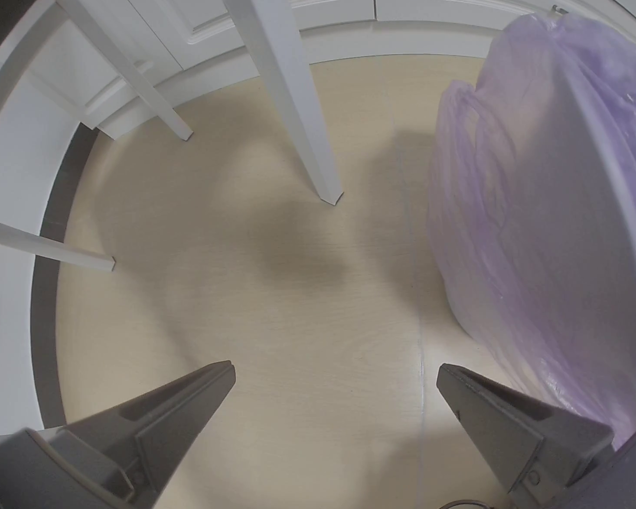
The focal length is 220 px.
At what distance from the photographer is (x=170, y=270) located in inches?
13.61

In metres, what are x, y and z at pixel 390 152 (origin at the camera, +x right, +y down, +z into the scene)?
(0.106, -0.152, 0.306)

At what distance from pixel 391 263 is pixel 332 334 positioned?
115 millimetres

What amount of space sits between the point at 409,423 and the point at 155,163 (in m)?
0.665

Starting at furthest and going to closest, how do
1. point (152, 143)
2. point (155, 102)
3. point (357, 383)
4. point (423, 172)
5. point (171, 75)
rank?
point (152, 143) → point (171, 75) → point (155, 102) → point (423, 172) → point (357, 383)

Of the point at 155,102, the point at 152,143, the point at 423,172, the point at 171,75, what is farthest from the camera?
the point at 152,143

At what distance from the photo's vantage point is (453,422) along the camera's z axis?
20.8 cm

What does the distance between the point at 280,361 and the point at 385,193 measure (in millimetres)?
265

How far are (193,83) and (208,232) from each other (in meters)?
0.380

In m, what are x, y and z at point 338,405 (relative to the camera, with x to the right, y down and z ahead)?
(0.024, 0.188, 0.246)

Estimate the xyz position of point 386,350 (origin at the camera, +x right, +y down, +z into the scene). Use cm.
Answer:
(8.1, 11.6, 24.9)

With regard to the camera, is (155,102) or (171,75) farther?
(171,75)

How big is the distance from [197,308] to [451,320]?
1.162 feet

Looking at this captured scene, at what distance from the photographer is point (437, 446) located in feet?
0.666

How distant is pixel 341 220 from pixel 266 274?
12.5 cm

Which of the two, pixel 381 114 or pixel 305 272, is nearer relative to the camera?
pixel 305 272

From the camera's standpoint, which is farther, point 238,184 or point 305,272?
point 238,184

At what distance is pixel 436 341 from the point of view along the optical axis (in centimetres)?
23.9

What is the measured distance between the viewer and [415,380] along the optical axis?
0.232m

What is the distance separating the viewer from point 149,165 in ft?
1.409

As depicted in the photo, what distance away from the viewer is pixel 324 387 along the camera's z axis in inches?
10.04

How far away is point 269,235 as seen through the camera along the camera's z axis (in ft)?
1.040

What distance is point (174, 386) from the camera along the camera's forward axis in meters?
0.064
